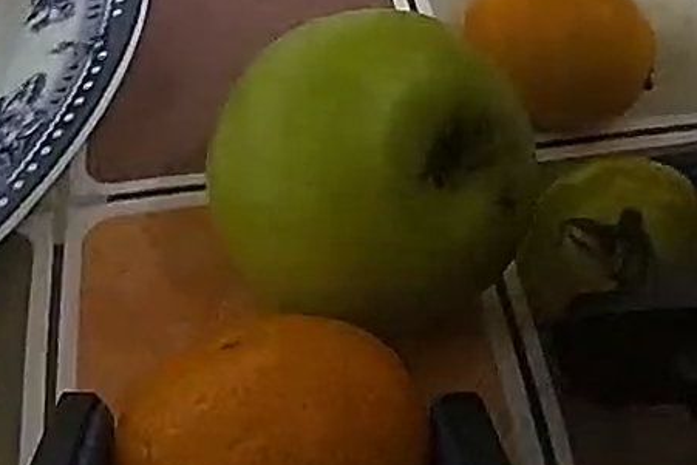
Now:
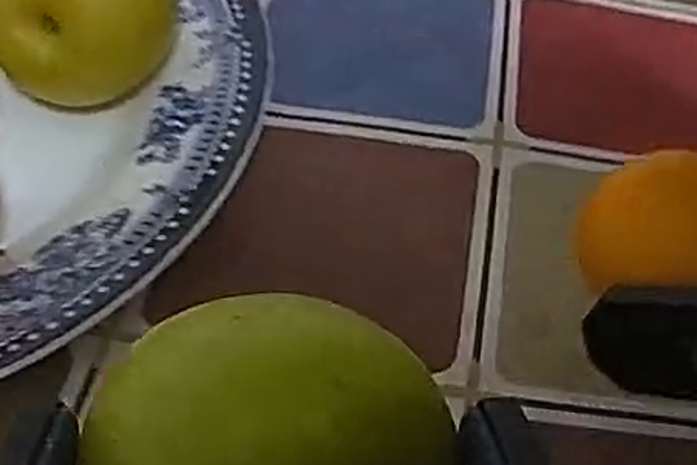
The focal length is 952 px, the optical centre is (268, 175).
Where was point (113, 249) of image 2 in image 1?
[40, 112]
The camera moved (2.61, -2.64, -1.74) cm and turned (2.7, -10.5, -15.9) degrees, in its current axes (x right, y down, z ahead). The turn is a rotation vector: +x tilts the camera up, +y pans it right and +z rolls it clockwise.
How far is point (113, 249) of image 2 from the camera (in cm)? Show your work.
Same point in image 1: (40, 112)
Lens distortion: small
With the camera's turn undone = (40, 112) rotated by (-2.7, 10.5, 15.9) degrees = (236, 123)
Shift in y = 123 - 249 = -126 px
Pixels from centre = 123 - 175 = -52 px
Depth = (focal length · move down - pixels from centre · move ahead) / shift = (952 · (-2.64) - (-52) · (-1.74)) / (-126) = (-2513.28 - 90.48) / (-126) = -2603.76 / (-126) = 20.7 cm
